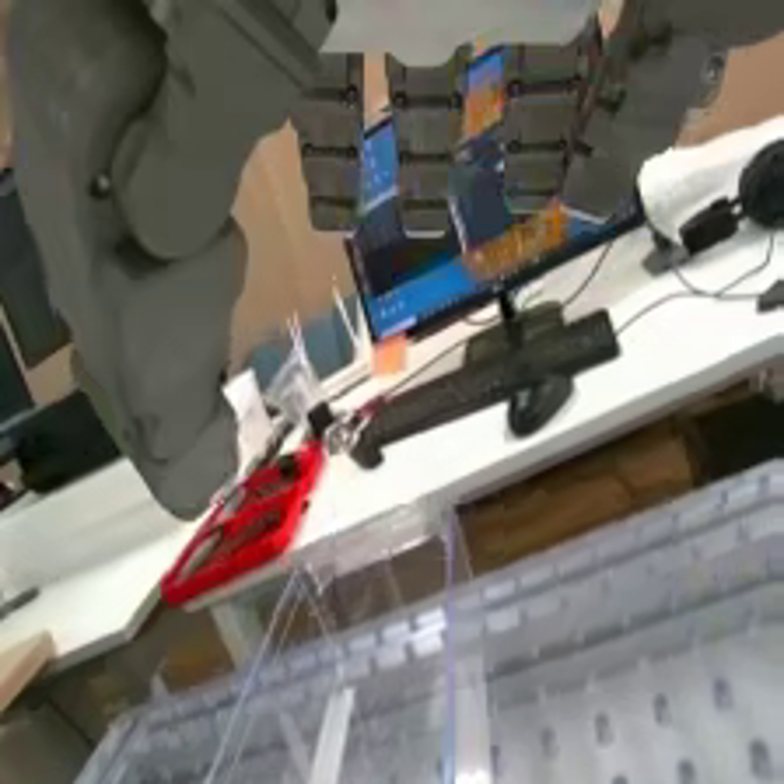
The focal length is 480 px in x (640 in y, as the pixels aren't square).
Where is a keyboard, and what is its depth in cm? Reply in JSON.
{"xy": [589, 341], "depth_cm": 72.1}
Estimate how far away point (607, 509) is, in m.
1.665
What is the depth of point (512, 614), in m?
0.288
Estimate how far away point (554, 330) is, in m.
0.832
